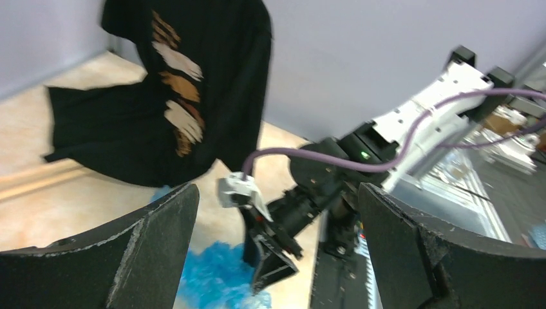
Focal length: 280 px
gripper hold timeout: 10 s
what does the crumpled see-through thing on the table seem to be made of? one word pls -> plastic
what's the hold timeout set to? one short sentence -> The hold timeout is 10 s.
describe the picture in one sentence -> Between two dark gripper fingers, a black and white robot arm with a purple cable reaches over a light tabletop, near some crumpled blue material and a hanging black cloth.
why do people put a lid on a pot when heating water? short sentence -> A lid keeps the heat in so the water boils faster.
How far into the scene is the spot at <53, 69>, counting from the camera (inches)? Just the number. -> 26.3
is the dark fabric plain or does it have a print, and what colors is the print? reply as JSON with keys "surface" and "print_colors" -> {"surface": "printed", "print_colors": ["brown", "cream"]}
